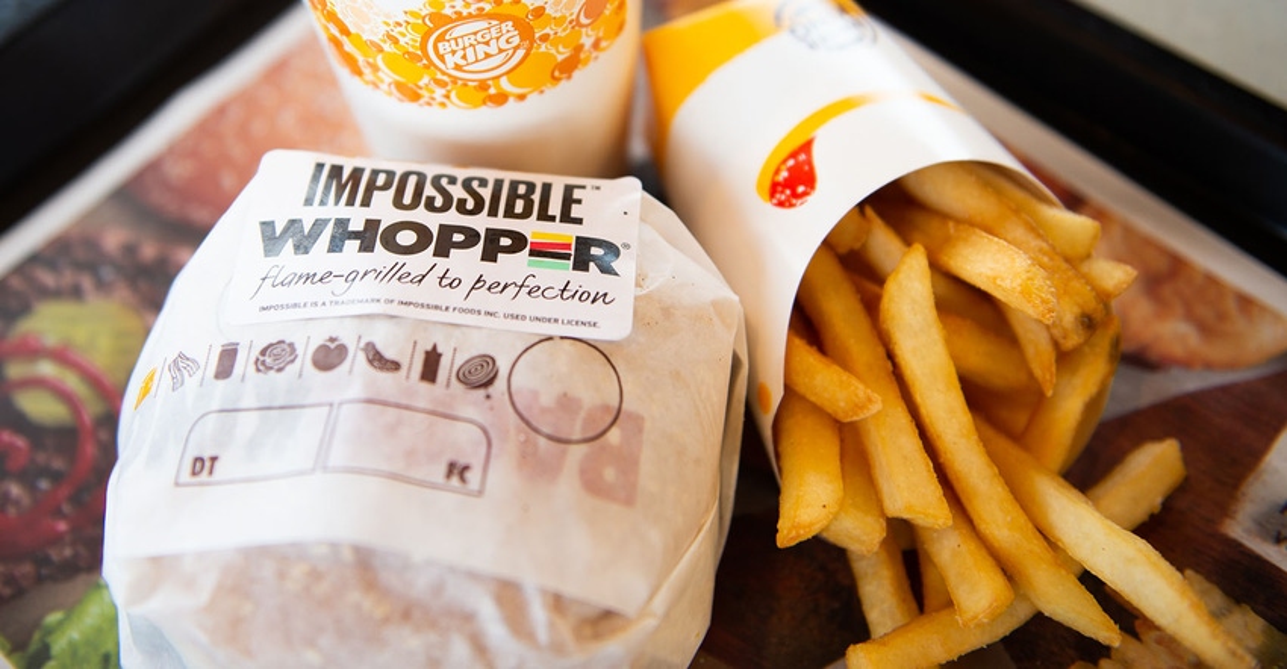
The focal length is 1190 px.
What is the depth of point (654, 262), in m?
0.248
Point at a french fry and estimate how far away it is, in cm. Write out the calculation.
Location: (971, 453)
Edges: (886, 280), (1107, 644)
Apparent size = √((1107 - 886)² + (644 - 280)²) = 426 px
Real size ≈ 8.5 cm
Depth = focal length × real size / apparent size = 1190 × 8.5 / 426 = 23.7 cm
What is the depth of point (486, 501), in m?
0.213
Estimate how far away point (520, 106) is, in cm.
27.3
